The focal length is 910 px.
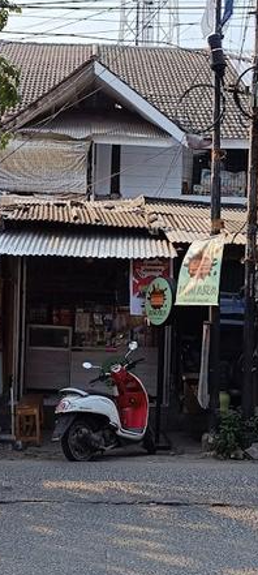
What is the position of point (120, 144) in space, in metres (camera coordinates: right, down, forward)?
(-0.16, -2.73, 17.40)

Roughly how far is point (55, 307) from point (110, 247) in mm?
2063

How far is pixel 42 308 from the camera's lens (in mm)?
13943

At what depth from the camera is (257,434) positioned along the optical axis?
11.2 meters

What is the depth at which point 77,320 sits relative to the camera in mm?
13938

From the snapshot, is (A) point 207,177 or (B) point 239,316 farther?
(A) point 207,177

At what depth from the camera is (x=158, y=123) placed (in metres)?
17.2

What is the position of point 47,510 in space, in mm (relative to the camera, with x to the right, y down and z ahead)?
(-712, 1949, 7908)

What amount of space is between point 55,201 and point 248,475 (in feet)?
23.1

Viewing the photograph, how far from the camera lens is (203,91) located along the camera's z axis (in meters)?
20.9

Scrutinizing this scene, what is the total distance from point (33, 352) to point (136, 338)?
161 centimetres

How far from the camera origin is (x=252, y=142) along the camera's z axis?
37.2 feet

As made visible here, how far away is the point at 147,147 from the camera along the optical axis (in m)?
17.7

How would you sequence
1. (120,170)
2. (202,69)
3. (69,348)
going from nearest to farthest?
(69,348)
(120,170)
(202,69)

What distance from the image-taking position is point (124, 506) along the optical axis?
26.7 ft

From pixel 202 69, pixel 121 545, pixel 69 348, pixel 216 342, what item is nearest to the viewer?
pixel 121 545

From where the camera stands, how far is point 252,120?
11.3 m

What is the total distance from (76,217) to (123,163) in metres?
5.08

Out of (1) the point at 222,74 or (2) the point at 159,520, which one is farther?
(1) the point at 222,74

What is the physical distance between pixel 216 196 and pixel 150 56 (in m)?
12.6

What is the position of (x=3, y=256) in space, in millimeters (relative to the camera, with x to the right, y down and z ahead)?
(-1738, -432, 12539)

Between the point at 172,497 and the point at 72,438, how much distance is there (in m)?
2.39
